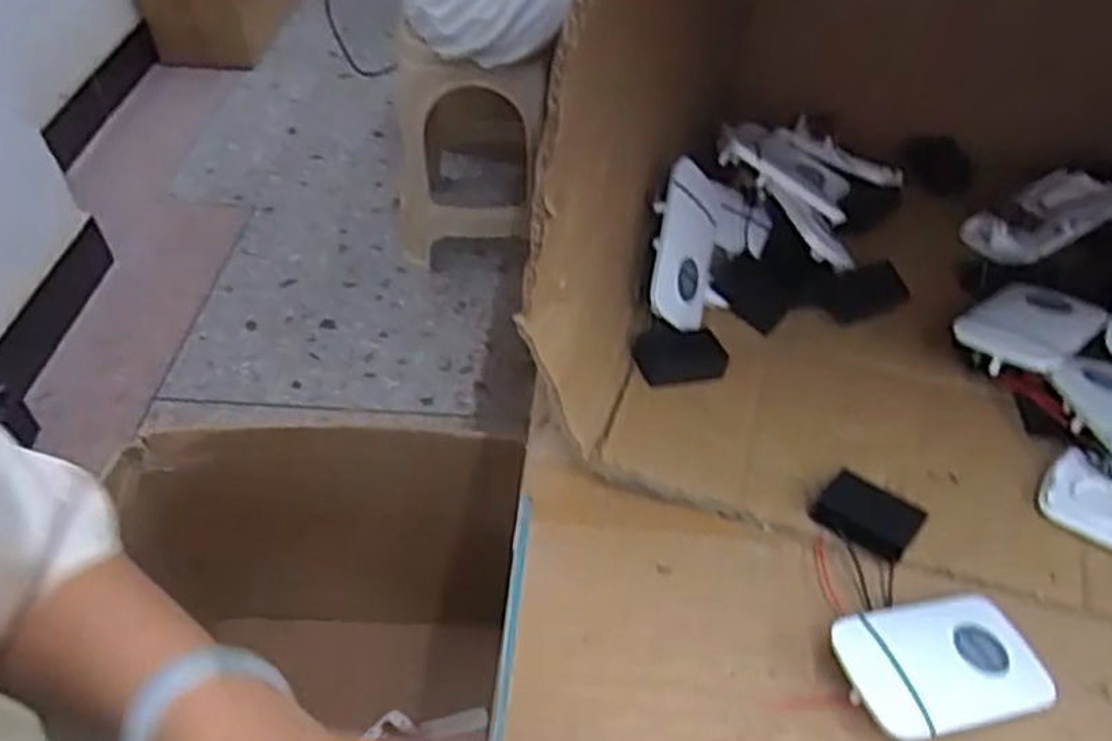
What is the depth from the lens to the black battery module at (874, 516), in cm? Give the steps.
Opposite edges: (818, 490), (913, 541)
Physical size parallel to the image plane ≈ 5.4 cm
Size in pixels = sqrt((913 - 818)^2 + (541 - 490)^2) = 108 px
Focal length ≈ 830 px
Distance from the camera = focal length * physical size / size in pixels = 830 * 5.4 / 108 = 41.5 cm
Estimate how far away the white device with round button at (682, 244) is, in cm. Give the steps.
Opposite edges: (687, 157), (681, 331)
Physical size parallel to the image plane ≈ 10.4 cm
Size in pixels = sqrt((687 - 681)^2 + (331 - 157)^2) = 174 px
Distance from the camera = focal length * physical size / size in pixels = 830 * 10.4 / 174 = 49.6 cm
